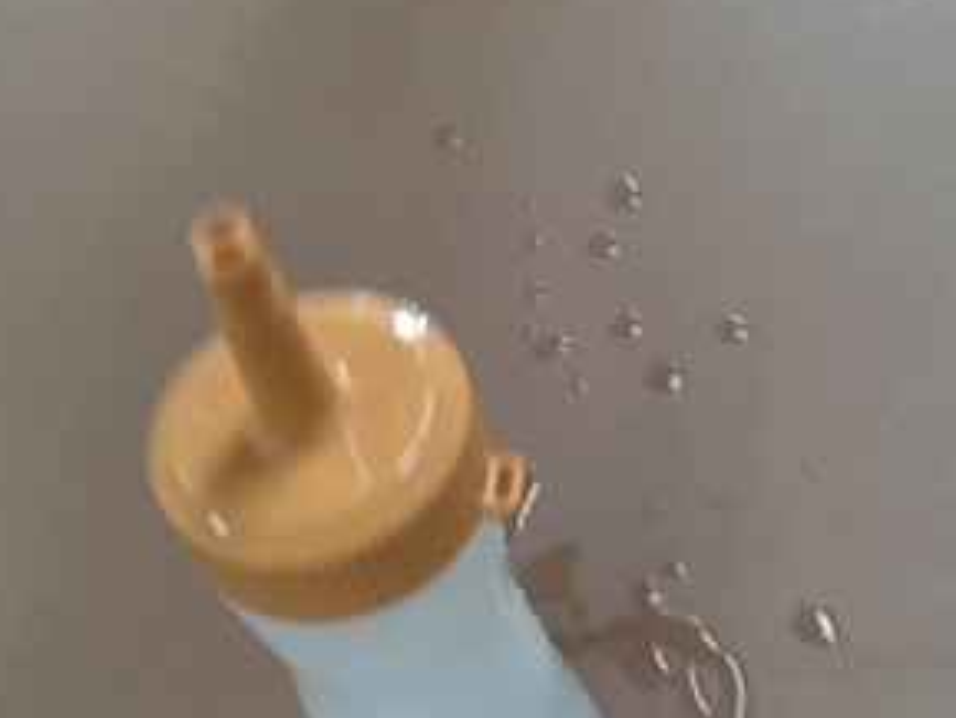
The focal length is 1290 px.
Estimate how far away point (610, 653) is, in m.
0.34
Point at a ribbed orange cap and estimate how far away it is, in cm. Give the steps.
Location: (325, 471)
Opposite edges: (213, 299), (422, 585)
Span in the image = √((422 − 213)² + (585 − 299)²) = 354 px
Physical span ≈ 5.5 cm
Distance = focal length × physical span / span in the image = 1290 × 5.5 / 354 = 20.0 cm
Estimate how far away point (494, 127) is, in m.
0.47
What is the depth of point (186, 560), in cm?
38.7
